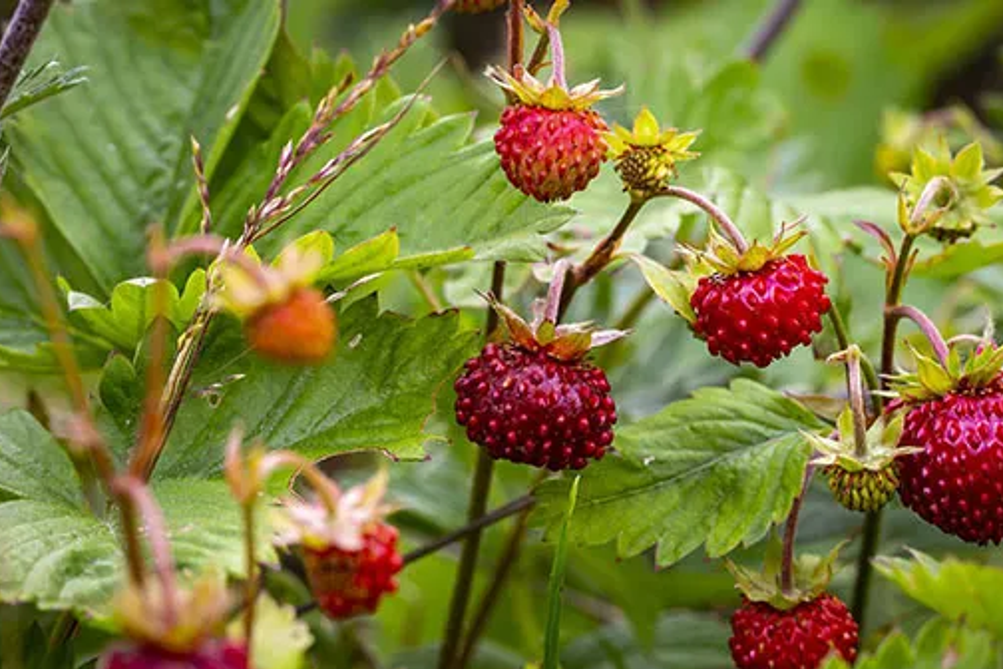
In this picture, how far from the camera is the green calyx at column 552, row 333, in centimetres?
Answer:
Around 16.1 cm
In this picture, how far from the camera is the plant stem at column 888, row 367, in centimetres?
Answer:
Around 17.4 cm
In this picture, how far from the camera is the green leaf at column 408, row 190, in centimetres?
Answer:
Around 17.7 cm
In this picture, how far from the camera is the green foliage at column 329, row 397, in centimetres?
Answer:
Around 16.9 cm
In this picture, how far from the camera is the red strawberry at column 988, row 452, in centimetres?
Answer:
Around 15.6 cm
